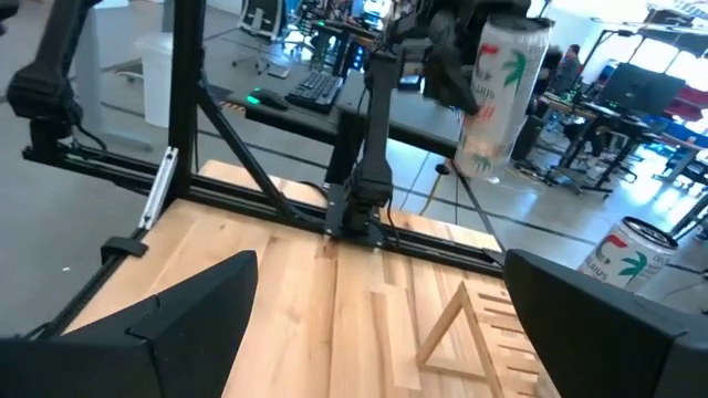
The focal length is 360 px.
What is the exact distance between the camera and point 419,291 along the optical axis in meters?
0.689

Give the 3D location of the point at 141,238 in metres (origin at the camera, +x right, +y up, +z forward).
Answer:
(-0.347, -0.060, 0.590)

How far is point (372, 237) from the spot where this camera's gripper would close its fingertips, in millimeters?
644

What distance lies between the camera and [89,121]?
226.6cm

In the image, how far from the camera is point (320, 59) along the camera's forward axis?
378.4 cm

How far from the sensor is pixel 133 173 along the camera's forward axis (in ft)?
2.317

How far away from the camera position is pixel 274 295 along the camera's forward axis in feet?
1.888

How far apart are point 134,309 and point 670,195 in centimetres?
690.2

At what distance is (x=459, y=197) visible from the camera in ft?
10.719

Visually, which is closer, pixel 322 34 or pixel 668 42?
pixel 322 34

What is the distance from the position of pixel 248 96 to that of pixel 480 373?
951 mm

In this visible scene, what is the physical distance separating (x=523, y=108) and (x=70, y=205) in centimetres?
204.5

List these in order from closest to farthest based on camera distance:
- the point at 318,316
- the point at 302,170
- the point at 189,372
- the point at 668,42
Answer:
the point at 189,372, the point at 318,316, the point at 302,170, the point at 668,42

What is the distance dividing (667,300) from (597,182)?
2.071 metres

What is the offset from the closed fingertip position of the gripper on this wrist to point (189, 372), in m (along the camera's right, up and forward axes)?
(-0.042, -0.015, -0.039)

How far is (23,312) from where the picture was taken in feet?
4.042

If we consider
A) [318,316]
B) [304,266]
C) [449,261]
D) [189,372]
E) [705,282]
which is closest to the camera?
[189,372]

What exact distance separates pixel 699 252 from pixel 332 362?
489.9cm

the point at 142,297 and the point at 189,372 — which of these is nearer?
the point at 189,372

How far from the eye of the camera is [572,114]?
4242 millimetres

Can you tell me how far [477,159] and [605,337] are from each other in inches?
12.73

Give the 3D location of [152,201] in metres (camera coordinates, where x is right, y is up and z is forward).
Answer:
(-0.349, 0.000, 0.626)

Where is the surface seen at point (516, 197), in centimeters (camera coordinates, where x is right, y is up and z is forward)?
(168.6, 4.7, 365.8)

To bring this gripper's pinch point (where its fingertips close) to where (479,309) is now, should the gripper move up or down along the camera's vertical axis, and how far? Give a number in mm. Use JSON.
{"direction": "down", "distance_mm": 112}

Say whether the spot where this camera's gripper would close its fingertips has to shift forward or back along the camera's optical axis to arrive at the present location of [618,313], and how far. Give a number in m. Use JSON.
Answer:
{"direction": "back", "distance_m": 0.043}

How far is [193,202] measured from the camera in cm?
70.8
